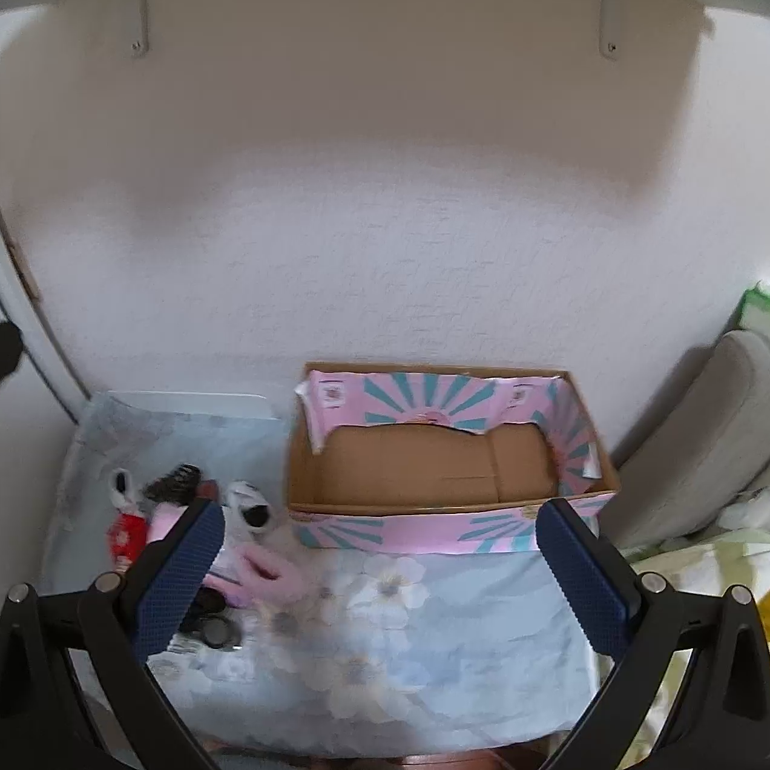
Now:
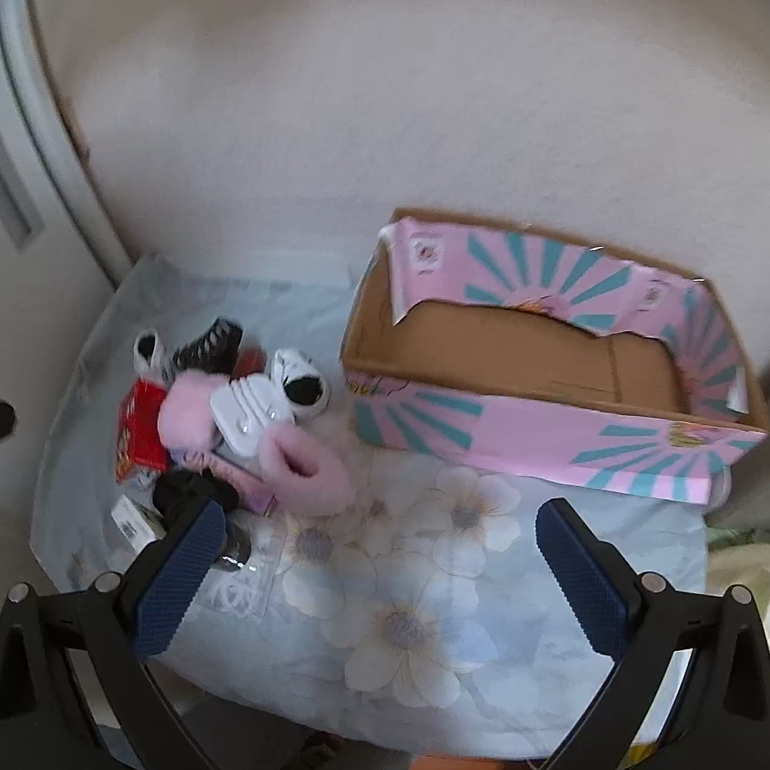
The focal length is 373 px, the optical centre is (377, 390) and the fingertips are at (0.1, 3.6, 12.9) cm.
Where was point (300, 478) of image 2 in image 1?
[268, 581]
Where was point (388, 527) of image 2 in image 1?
[335, 603]
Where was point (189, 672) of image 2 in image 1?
[215, 731]
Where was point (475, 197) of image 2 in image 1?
[366, 349]
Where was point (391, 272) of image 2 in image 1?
[308, 418]
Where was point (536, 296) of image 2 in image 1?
[422, 413]
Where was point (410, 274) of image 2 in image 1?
[322, 411]
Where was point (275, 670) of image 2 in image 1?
[278, 715]
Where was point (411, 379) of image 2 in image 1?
[334, 513]
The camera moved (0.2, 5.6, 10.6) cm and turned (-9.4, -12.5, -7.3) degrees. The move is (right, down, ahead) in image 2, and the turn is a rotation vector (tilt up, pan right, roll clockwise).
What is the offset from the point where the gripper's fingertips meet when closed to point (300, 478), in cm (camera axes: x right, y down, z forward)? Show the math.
Match in image 1: (268, 581)
Lens distortion: too large to triangulate
Depth by eye ≈ 24.4 cm
Right of the camera ≈ -5.2 cm
Down from the camera ≈ 6.0 cm
From the fingertips = (right, down, depth) − fingertips = (-5.2, 6.0, 24.4) − (0.1, 3.6, 12.9) = (-5.3, 2.4, 11.5) cm
Would closing now pinch that exact spot? no
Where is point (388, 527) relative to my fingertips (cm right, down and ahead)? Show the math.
Match in image 1: (335, 603)
Lens distortion: too large to triangulate
Depth by eye ≈ 25.3 cm
Right of the camera ≈ 0.7 cm
Down from the camera ≈ 9.8 cm
From the fingertips = (right, down, depth) − fingertips = (0.7, 9.8, 25.3) − (0.1, 3.6, 12.9) = (0.6, 6.2, 12.4) cm
Would closing now pinch that exact spot? no
